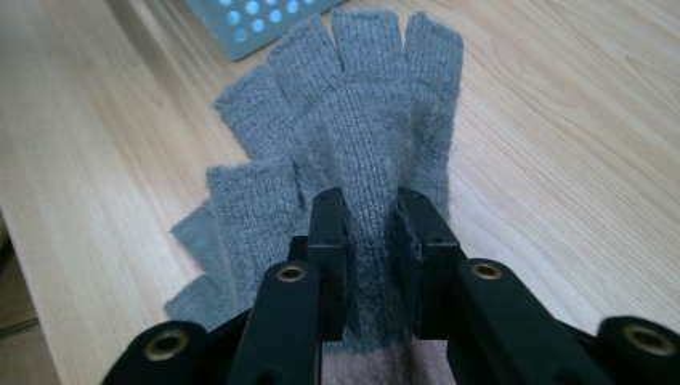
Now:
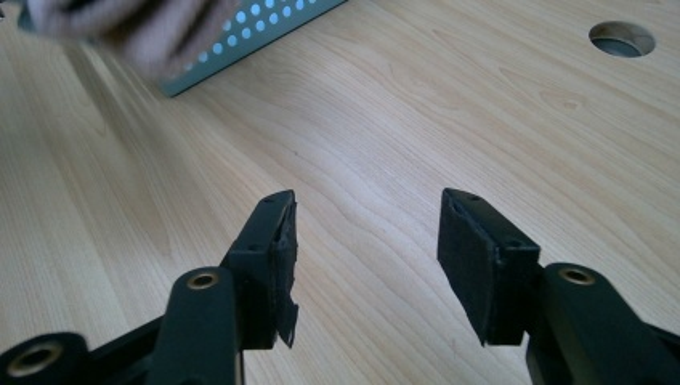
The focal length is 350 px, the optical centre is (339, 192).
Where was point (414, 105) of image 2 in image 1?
[524, 97]
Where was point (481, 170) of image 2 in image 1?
[604, 187]
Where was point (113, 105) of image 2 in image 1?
[166, 66]
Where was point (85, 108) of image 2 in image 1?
[135, 68]
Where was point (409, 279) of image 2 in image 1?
hidden
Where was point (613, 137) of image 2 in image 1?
out of view
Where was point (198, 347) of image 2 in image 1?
on the gripper
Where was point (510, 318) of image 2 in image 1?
on the gripper
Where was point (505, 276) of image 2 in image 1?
on the gripper
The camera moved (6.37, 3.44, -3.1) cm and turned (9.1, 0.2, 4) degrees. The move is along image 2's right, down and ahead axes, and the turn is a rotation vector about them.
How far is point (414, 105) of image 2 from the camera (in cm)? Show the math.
Match in image 1: (524, 97)
Lens distortion: small
With the camera's turn undone = (524, 97) rotated by (-9.1, -0.2, -4) degrees = (512, 143)
Disparity in x = 512 - 414 = 98 px
Pixels from centre = 512 - 339 = 173 px
Depth = (focal length × move right - pixels from centre × move ahead) / disparity = (350 × 6.37 - 173 × (-3.1)) / 98 = (2229.5 - (-536.3)) / 98 = 2765.8 / 98 = 28.2 cm
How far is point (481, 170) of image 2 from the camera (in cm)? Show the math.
Match in image 1: (604, 187)
Lens distortion: small
With the camera's turn undone = (604, 187) rotated by (-9.1, -0.2, -4) degrees = (605, 224)
Disparity in x = 605 - 481 = 124 px
Pixels from centre = 605 - 339 = 266 px
Depth = (focal length × move right - pixels from centre × move ahead) / disparity = (350 × 6.37 - 266 × (-3.1)) / 124 = (2229.5 - (-824.6)) / 124 = 3054.1 / 124 = 24.6 cm
